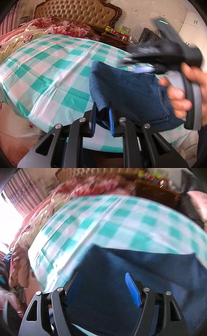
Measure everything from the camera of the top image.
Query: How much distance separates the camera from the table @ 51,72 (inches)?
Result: ~8.4 inches
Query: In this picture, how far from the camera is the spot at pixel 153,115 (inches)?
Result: ~7.8 inches
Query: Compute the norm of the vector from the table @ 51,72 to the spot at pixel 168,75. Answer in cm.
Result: ~29.8 centimetres
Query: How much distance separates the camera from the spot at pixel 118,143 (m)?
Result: ~0.139 metres
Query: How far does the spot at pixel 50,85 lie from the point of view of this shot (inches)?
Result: ~7.2 inches
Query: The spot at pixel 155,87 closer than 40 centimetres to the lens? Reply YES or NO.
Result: YES
